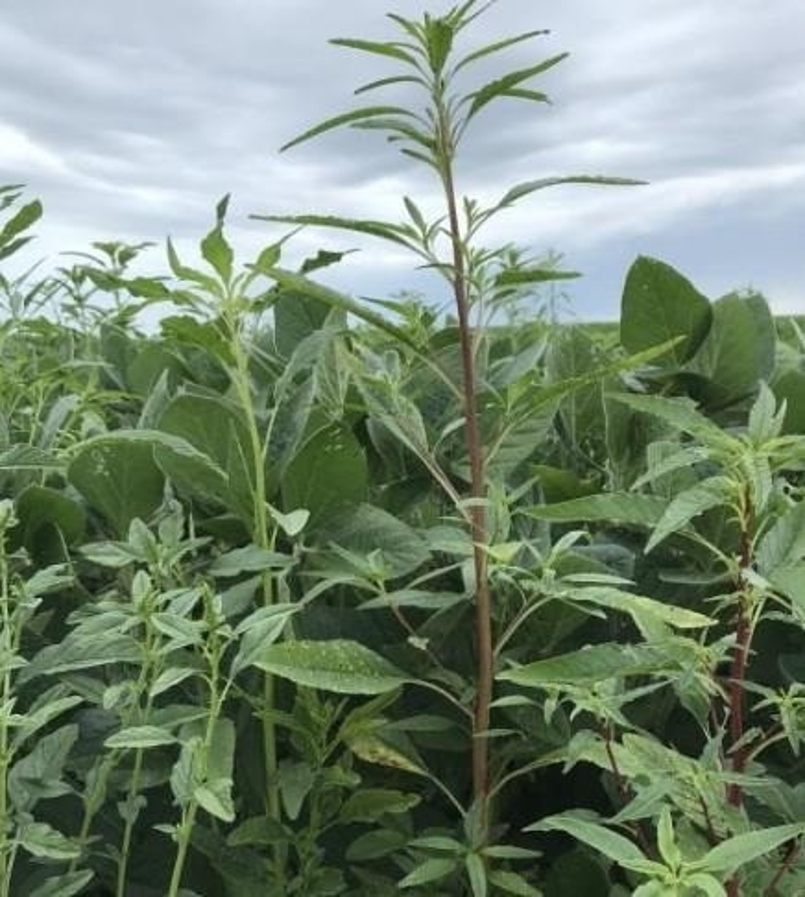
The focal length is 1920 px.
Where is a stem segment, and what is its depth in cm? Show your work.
Position in the image: (480, 495)
Edge pixels: (442, 119), (486, 822)
Apparent span = sqrt((486 - 442)**2 + (822 - 119)**2) = 704 px
True span ~ 47.2 cm
Distance from the camera = focal length * true span / apparent span = 1920 * 47.2 / 704 = 128.7 cm
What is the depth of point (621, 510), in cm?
121.1
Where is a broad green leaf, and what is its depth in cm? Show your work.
Position in the image: (331, 667)
Edge pixels: (259, 656), (407, 678)
Apparent span = sqrt((407 - 259)**2 + (678 - 656)**2) = 150 px
True span ~ 9.7 cm
Distance from the camera = focal length * true span / apparent span = 1920 * 9.7 / 150 = 124.2 cm
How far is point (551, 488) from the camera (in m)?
1.485
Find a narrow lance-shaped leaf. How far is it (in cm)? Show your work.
Position in the image: (588, 665)
Edge pixels: (499, 678), (663, 657)
Apparent span = sqrt((663 - 499)**2 + (678 - 657)**2) = 165 px
True span ~ 9.9 cm
Distance from the camera = focal length * true span / apparent span = 1920 * 9.9 / 165 = 115.2 cm
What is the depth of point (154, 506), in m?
1.501
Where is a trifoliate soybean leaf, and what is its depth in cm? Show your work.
Position in the image: (735, 349)
Edge pixels: (717, 406), (756, 294)
Apparent span = sqrt((756 - 717)**2 + (406 - 294)**2) = 119 px
True span ~ 10.3 cm
Distance from the camera = focal length * true span / apparent span = 1920 * 10.3 / 119 = 166.2 cm
